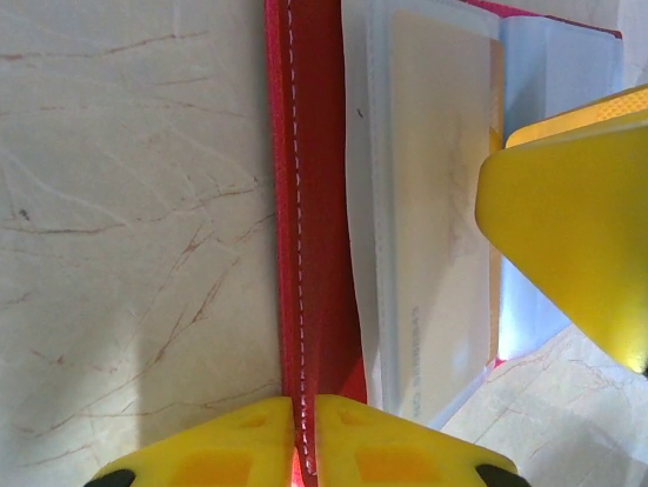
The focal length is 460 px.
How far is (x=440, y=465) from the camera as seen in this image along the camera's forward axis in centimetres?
6.4

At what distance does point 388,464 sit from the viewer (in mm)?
71

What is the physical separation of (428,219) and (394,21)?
4.1 centimetres

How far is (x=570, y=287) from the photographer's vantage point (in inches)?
2.76

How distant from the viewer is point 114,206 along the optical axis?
0.067m

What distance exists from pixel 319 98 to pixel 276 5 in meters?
0.017

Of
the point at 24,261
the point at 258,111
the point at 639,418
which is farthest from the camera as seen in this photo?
the point at 639,418

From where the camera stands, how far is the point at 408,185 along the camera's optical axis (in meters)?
0.096

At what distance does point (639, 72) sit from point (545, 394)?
0.145 meters

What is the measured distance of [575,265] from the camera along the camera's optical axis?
6.9 centimetres

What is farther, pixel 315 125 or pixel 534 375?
pixel 534 375

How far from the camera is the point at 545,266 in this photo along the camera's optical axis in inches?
2.93

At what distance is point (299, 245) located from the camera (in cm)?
8.8

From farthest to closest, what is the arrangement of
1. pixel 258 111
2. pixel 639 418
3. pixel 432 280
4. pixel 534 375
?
pixel 639 418, pixel 534 375, pixel 432 280, pixel 258 111

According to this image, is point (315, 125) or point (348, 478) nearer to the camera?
point (348, 478)

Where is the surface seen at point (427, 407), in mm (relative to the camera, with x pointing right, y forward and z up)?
(25, 111, -39)

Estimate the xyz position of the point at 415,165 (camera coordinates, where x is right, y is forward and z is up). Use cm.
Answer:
(1.9, 9.7, 1.6)

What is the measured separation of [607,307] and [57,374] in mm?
78

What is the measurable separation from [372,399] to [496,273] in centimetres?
5.4

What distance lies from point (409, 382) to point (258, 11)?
82 mm

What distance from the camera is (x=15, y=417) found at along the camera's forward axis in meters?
0.061

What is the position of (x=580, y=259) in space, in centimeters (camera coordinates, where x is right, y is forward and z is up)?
(3.7, 6.8, -0.2)

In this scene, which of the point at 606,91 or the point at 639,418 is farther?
the point at 639,418
